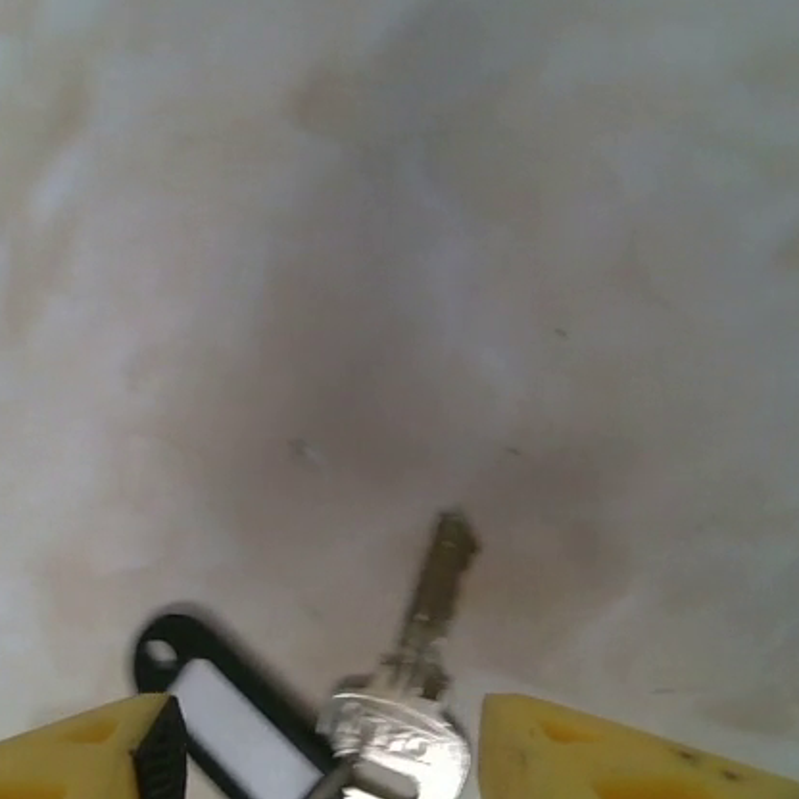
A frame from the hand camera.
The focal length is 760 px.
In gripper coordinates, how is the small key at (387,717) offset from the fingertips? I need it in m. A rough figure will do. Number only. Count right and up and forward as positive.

[0.01, -0.02, 0.02]

